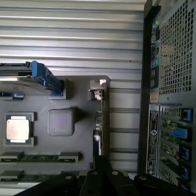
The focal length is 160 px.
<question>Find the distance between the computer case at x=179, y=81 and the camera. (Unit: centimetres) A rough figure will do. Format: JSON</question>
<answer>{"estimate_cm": 20}</answer>
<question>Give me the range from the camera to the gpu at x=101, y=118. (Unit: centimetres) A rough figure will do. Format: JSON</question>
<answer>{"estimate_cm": 24}</answer>
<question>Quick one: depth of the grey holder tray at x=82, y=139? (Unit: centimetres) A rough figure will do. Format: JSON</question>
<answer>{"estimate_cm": 31}</answer>
